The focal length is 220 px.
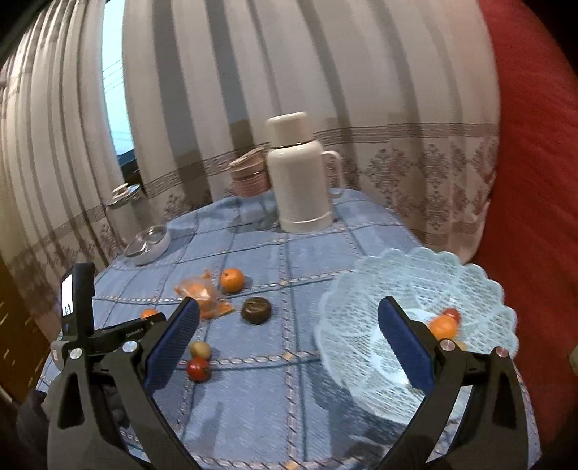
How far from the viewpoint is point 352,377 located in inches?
6.55

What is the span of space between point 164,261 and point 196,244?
95 mm

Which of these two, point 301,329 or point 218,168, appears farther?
point 218,168

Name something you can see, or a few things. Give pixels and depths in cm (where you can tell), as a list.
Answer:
- red cushion (534, 180)
- shallow white dish (150, 244): 52.5 cm
- bowl (469, 282): 20.0 cm
- cream thermos jug (301, 177): 41.9 cm
- blue checked tablecloth (274, 260): 39.4 cm

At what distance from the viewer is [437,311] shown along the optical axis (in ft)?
0.718

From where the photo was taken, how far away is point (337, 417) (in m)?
0.152

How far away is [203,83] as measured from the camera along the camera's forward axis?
50.0cm

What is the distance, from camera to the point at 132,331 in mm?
187

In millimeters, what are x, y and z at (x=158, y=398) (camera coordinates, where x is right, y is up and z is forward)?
(-158, -200, 187)

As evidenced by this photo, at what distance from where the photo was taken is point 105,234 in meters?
0.597

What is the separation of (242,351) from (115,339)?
153 mm

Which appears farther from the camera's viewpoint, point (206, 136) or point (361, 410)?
point (206, 136)

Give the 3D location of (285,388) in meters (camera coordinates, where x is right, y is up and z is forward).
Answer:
(0.000, -0.157, 0.192)

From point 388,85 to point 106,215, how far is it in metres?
1.042

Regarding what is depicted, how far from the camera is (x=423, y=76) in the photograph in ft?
1.554

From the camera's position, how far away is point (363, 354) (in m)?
0.203

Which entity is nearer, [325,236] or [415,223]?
[325,236]

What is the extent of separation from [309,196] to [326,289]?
0.202 meters
